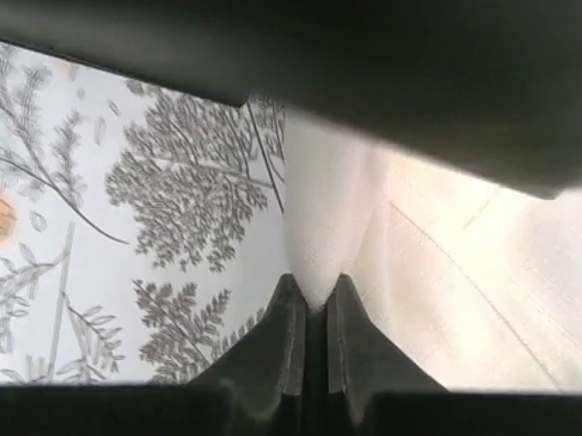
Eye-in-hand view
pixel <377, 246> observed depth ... 6.8 inches
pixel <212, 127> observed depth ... 7.5 inches
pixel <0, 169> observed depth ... 8.1 inches
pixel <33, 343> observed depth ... 7.8 inches
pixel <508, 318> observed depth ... 6.5 inches
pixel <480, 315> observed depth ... 6.5 inches
